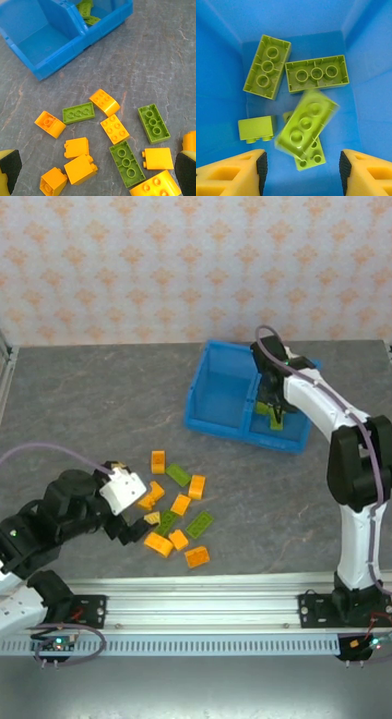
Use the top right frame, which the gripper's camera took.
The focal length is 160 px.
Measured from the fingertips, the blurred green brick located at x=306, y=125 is sixty-four millimetres away.
